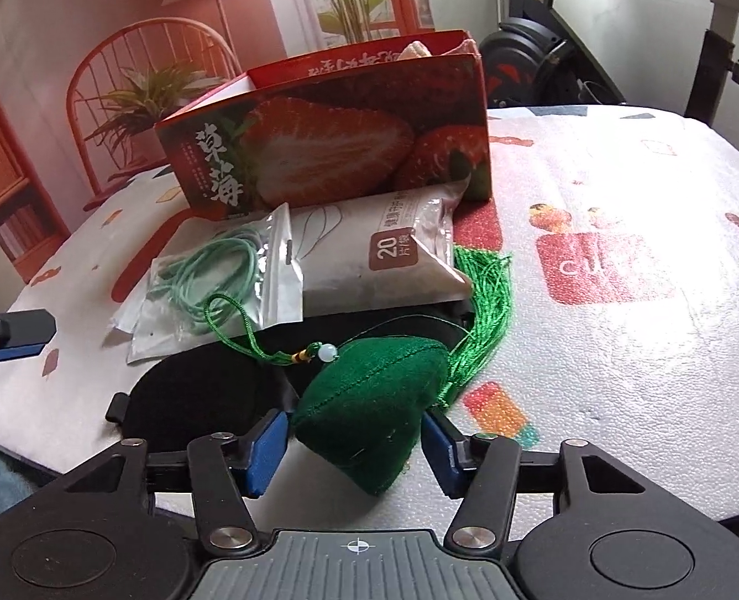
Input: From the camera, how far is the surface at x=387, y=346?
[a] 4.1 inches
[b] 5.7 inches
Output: b
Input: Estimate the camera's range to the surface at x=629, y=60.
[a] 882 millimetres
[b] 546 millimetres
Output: a
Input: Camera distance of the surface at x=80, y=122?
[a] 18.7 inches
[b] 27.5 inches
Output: b
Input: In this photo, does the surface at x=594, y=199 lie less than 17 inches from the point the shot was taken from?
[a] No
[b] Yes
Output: b
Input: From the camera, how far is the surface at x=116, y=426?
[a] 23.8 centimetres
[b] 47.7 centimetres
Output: a
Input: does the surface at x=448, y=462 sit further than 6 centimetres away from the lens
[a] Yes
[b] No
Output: a
